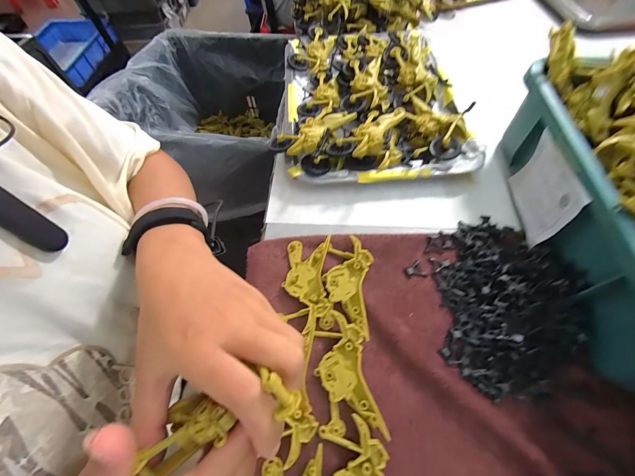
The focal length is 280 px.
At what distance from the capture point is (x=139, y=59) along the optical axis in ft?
2.410

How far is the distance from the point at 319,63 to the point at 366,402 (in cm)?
50.4

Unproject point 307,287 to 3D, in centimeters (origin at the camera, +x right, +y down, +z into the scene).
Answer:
(-1.0, 5.2, 29.0)

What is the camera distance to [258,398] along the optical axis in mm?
128

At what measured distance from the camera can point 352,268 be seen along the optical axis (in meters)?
0.298

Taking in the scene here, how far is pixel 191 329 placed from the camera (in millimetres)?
148

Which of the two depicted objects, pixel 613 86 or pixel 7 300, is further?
pixel 613 86

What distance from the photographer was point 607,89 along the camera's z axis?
277 millimetres

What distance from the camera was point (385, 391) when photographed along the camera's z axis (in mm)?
246

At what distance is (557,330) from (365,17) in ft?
2.023

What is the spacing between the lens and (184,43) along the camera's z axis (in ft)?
2.642

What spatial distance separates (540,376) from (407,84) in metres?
0.402

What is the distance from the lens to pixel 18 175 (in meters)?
0.174

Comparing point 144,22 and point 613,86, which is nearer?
point 613,86

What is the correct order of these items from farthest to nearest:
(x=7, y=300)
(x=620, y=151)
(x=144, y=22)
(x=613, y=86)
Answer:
1. (x=144, y=22)
2. (x=613, y=86)
3. (x=620, y=151)
4. (x=7, y=300)

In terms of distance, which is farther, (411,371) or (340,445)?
(411,371)

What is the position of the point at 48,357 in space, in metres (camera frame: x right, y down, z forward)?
(-0.178, 0.079, 0.183)

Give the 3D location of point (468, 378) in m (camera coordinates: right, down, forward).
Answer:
(0.134, 0.124, 0.245)

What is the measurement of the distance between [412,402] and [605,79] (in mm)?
369

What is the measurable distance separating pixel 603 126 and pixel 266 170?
0.567 m

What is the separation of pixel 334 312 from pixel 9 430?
0.227m

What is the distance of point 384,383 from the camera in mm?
249

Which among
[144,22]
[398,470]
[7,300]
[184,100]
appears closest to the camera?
[7,300]
